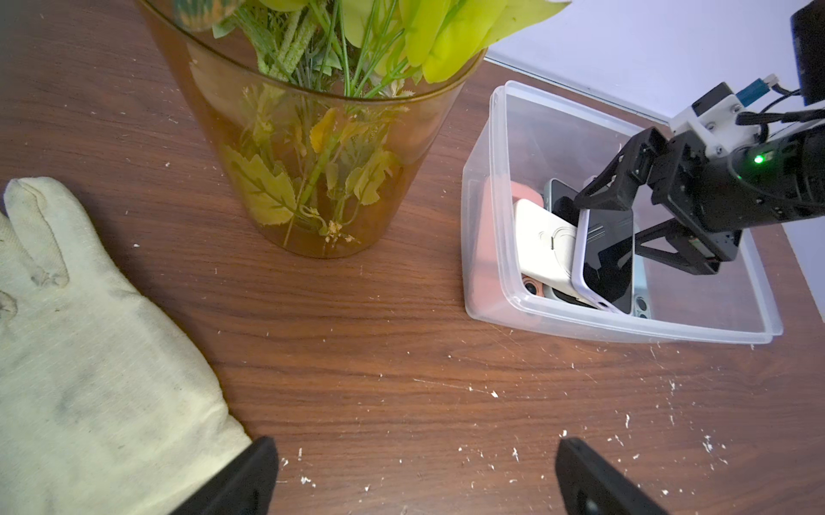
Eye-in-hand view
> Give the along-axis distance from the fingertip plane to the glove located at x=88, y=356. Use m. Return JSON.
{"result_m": 0.080}
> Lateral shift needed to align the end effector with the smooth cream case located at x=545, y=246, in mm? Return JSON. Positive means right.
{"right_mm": 135}
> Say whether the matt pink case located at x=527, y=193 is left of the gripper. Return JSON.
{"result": false}
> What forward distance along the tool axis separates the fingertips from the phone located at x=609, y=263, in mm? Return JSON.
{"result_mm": 220}
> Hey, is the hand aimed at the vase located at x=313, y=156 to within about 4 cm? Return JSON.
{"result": false}
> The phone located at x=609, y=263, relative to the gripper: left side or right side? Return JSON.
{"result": "right"}
